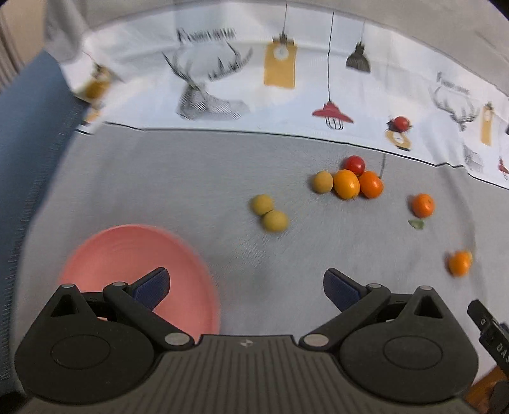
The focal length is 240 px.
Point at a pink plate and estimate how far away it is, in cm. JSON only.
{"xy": [124, 253], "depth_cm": 23.9}
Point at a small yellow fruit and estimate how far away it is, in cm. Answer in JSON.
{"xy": [322, 182], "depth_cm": 29.1}
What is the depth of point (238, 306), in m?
0.235
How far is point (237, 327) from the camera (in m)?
0.224
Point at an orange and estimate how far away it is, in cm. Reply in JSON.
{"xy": [347, 186], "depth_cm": 28.3}
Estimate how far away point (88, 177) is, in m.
0.295
